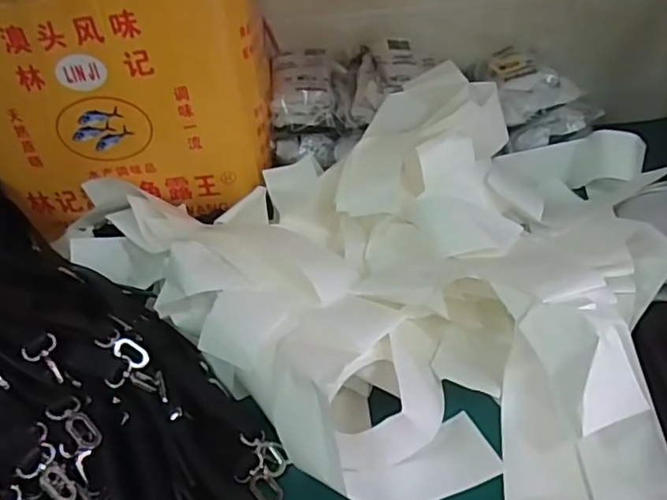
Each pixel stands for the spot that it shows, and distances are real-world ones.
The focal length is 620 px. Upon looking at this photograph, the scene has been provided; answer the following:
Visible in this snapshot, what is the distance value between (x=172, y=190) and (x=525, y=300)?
1.411ft

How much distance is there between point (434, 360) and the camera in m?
0.522

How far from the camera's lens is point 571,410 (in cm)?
43.4

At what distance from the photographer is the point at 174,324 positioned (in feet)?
1.825

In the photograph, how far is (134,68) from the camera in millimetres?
626

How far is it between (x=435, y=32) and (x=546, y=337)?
60.6 centimetres

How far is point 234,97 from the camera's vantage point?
2.188ft

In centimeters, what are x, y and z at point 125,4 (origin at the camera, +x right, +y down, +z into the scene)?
(-20.1, -23.7, 59.5)

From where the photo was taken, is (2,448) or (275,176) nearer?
(2,448)

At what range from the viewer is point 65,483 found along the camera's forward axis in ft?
1.382

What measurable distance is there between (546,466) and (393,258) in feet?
0.751

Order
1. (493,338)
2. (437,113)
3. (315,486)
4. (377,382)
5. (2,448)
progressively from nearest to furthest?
(2,448), (315,486), (377,382), (493,338), (437,113)

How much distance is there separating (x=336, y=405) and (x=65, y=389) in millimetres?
211

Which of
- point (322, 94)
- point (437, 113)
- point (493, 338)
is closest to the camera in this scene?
point (493, 338)

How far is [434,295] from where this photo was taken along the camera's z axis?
1.673 ft

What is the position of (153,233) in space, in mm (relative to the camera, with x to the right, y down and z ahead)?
(-185, -17, 633)

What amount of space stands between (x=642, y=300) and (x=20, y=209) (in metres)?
0.662

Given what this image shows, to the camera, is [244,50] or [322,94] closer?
[244,50]

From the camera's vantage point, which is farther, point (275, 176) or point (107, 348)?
point (275, 176)

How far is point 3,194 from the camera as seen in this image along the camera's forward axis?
70.7 cm

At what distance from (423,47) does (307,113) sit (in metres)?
0.261

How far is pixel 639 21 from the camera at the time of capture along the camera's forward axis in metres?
0.857

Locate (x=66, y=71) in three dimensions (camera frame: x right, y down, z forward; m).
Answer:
(-0.270, -0.181, 0.623)
